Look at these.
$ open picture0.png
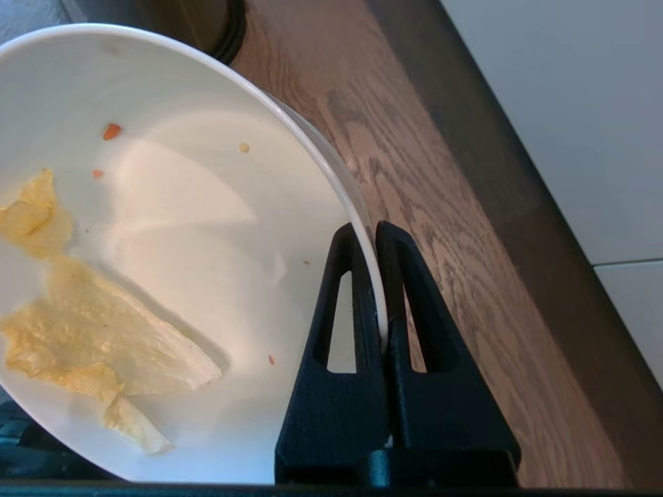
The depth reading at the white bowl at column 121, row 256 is 16.1 cm.
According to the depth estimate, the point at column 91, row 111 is 13.3 cm from the camera.
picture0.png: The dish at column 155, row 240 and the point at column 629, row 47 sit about 42.5 cm from each other.
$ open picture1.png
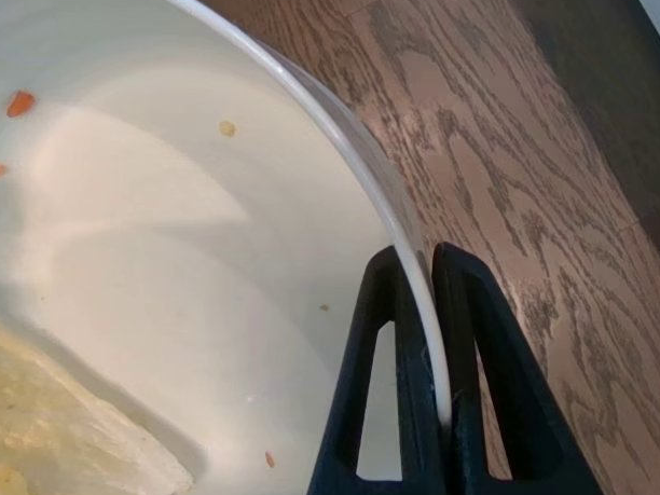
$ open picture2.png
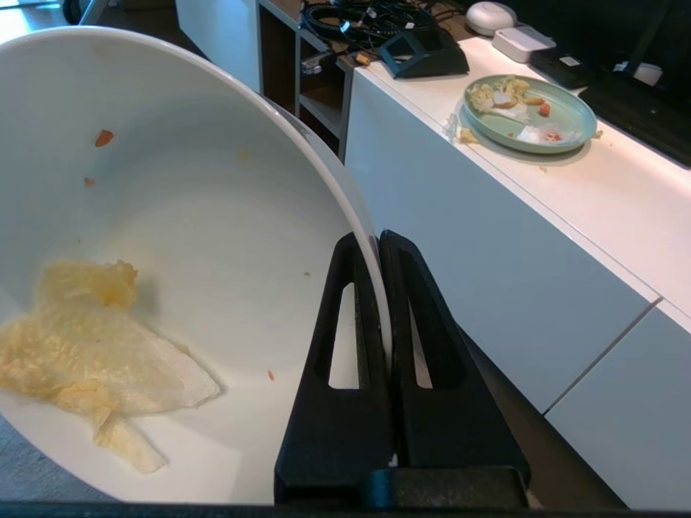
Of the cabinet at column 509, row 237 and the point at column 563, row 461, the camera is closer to the cabinet at column 509, row 237.
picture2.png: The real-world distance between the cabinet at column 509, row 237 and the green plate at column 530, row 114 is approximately 21.8 cm.
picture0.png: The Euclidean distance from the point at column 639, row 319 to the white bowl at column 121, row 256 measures 60.4 cm.
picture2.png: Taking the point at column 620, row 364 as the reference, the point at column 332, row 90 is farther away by 43.7 cm.
